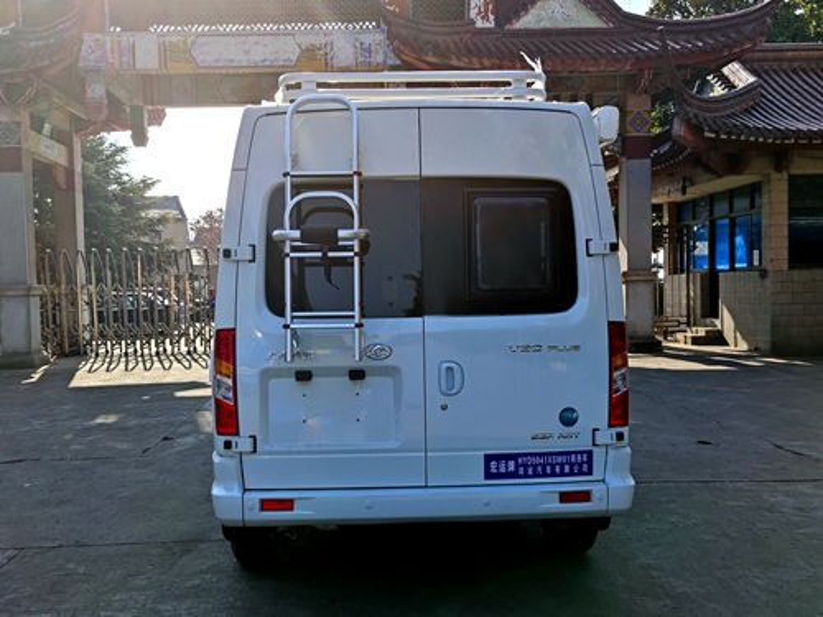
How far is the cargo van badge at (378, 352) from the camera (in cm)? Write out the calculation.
Edges: (364, 351), (392, 351)
Physical size ≈ 13.2 cm
Apparent size = 392 - 364 = 28 px
Focal length ≈ 570 px
Distance from the camera = focal length · physical size / apparent size = 570 · 13.2 / 28 = 268.7 cm
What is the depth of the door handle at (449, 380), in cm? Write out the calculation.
Edges: (451, 361), (451, 396)
Physical size ≈ 16.1 cm
Apparent size = 396 - 361 = 35 px
Distance from the camera = focal length · physical size / apparent size = 570 · 16.1 / 35 = 262.2 cm
